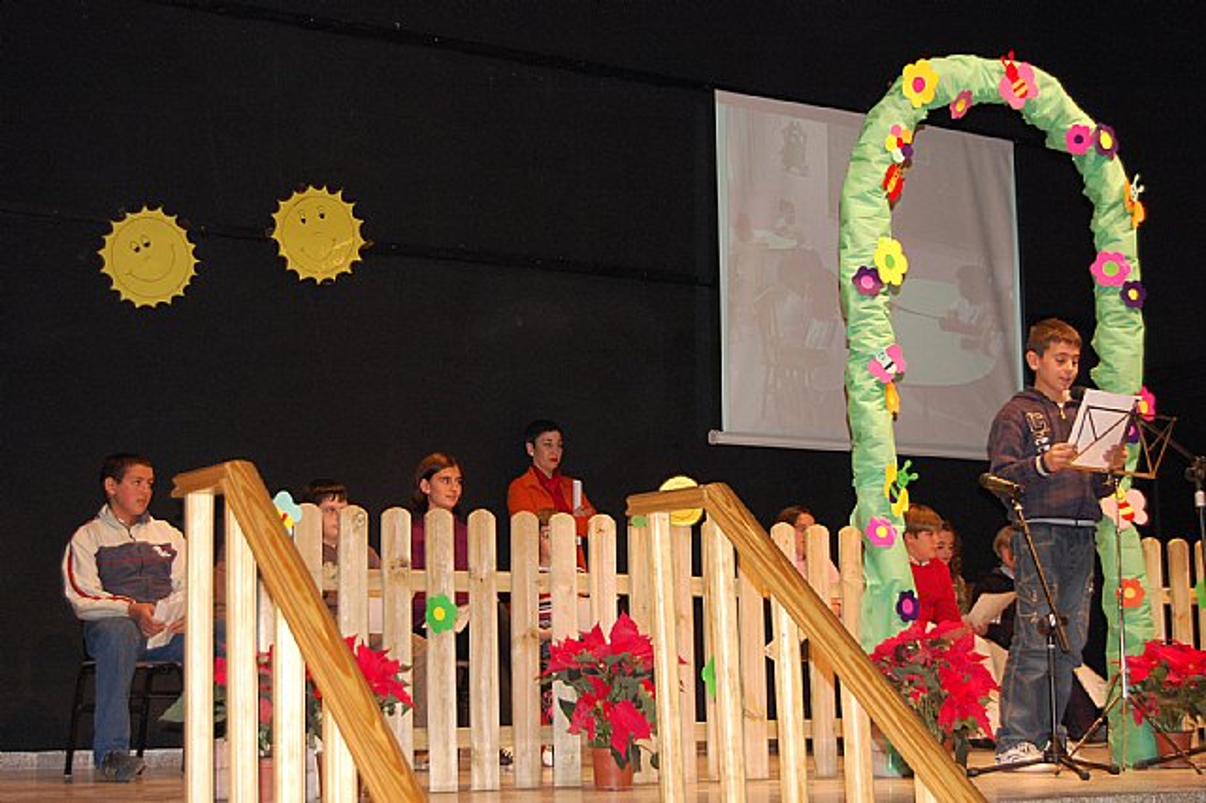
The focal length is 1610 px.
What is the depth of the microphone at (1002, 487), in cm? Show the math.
Opposite edges: (979, 478), (1021, 494)
Physical size across the view ≈ 15.4 cm
Size in pixels = sqrt((1021 - 979)^2 + (494 - 478)^2) = 45 px
Distance from the camera = focal length * physical size / size in pixels = 1610 * 15.4 / 45 = 551.0 cm
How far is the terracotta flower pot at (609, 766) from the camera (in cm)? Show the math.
Opposite edges: (607, 747), (607, 791)
Physical size across the view ≈ 14.7 cm
Size in pixels = 791 - 747 = 44 px
Distance from the camera = focal length * physical size / size in pixels = 1610 * 14.7 / 44 = 537.9 cm
